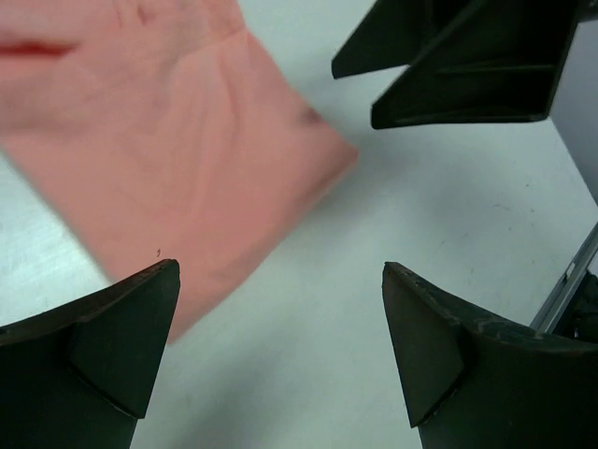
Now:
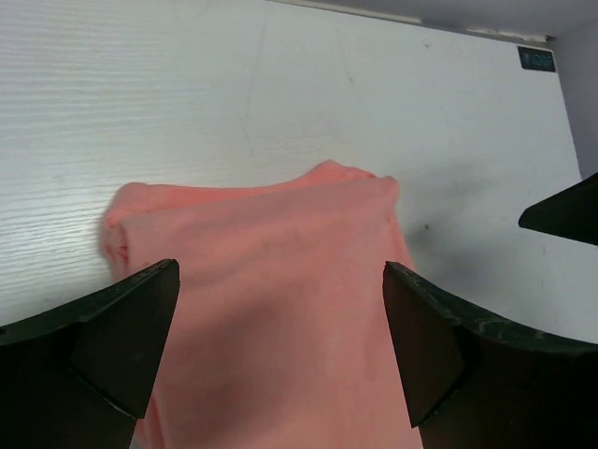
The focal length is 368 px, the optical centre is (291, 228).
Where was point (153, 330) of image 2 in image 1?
on the gripper
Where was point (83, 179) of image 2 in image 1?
out of view
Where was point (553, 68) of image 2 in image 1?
out of view
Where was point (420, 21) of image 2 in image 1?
out of view
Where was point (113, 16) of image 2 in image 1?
out of view
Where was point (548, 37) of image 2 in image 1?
out of view
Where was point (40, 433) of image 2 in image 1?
on the gripper
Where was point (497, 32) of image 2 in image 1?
out of view
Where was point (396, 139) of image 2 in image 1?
out of view
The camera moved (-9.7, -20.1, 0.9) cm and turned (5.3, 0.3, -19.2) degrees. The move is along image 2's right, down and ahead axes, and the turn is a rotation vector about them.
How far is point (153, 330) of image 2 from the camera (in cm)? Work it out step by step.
Match in image 1: it moves with the camera, so can't triangulate
Estimated depth ~ 12.6 cm
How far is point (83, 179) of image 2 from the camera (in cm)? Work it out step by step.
Match in image 1: out of view, so can't triangulate
Estimated depth ~ 21.6 cm
